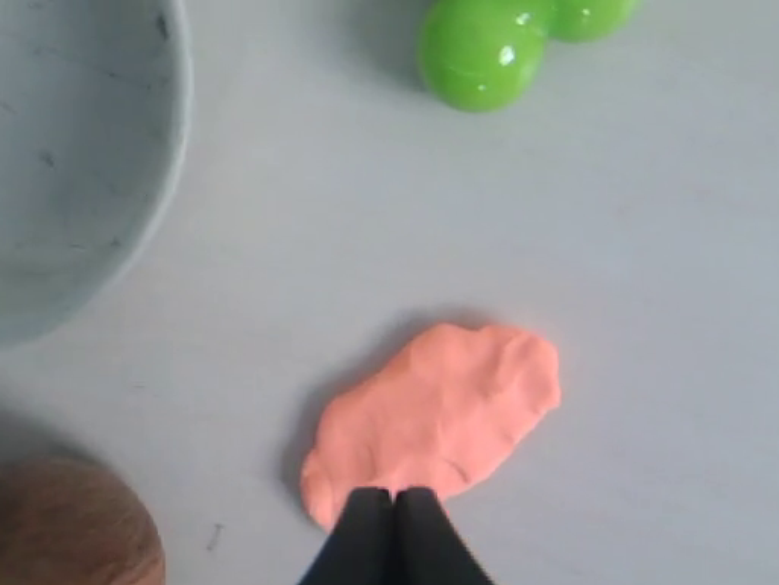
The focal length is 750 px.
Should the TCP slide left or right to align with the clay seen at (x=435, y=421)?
right
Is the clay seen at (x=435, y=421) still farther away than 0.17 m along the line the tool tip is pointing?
no
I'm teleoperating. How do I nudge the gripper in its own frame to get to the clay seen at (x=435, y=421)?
right: 0.013 m; down: 0.022 m; forward: 0.088 m
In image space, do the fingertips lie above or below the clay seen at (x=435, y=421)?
below
